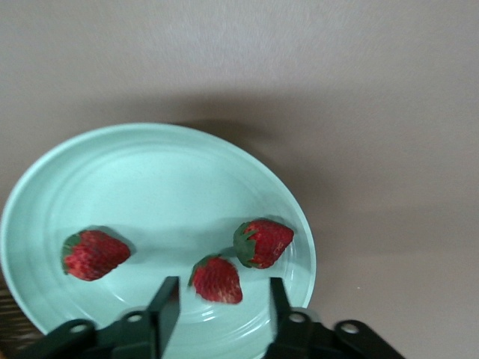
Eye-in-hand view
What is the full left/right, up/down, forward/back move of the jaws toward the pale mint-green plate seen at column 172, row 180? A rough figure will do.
3 cm to the left, 6 cm up and 3 cm forward.
